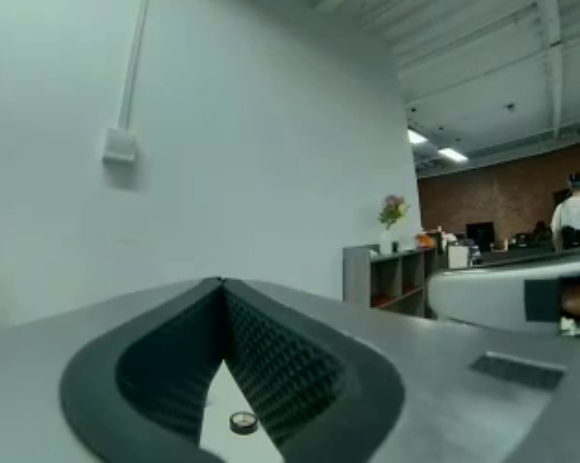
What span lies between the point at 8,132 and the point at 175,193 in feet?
1.662

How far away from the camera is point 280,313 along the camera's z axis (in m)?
0.087

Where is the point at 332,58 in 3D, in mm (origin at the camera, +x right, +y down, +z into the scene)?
(284, -958, 1405)

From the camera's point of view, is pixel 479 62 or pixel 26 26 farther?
pixel 479 62

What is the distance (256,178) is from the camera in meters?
1.016

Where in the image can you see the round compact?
(236, 423)

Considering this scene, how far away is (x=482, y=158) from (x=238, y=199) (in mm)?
6200

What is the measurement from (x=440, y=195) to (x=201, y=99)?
6150mm

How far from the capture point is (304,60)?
1232 mm

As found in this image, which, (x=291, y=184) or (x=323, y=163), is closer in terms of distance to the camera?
(x=291, y=184)

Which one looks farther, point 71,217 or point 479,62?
point 479,62

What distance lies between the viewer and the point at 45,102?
1.655ft

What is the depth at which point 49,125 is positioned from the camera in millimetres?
522

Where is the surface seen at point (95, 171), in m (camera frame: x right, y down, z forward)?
(-0.520, -0.138, 0.626)

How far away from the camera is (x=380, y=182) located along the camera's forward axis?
5.439ft

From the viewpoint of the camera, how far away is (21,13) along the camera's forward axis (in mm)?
394

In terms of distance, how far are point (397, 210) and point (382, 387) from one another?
1.470 m

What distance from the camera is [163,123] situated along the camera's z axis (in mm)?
754
